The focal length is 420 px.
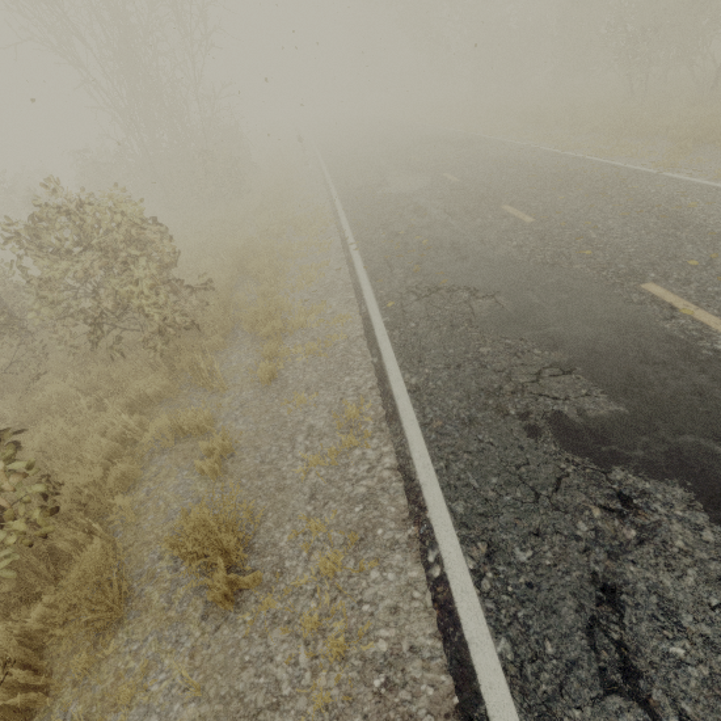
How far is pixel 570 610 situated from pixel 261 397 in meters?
4.55

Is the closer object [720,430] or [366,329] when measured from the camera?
[720,430]

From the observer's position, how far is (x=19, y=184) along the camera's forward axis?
28792mm

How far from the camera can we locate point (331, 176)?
773 inches

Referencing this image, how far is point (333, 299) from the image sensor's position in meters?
8.42

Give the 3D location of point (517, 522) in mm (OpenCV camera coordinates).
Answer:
(1290, 1338, 3390)

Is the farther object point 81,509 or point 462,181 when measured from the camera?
point 462,181

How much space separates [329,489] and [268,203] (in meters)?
15.2

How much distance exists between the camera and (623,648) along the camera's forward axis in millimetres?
2518

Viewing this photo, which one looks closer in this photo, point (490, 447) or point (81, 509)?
point (490, 447)

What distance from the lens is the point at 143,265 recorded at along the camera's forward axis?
6.91 metres

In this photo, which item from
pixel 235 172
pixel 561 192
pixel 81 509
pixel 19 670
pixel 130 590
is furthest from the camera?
pixel 235 172

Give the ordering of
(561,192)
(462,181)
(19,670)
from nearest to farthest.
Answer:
1. (19,670)
2. (561,192)
3. (462,181)

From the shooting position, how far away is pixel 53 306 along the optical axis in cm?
719

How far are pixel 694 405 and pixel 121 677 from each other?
546 cm

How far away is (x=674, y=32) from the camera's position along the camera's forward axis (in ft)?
54.4

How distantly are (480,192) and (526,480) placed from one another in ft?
31.8

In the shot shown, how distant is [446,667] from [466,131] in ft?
77.3

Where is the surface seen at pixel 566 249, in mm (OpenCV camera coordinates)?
(3529, -1873, 7304)

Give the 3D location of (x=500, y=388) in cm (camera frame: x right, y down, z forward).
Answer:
(159, 33, 478)

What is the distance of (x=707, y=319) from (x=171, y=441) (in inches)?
267

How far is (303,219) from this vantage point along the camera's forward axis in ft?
43.8
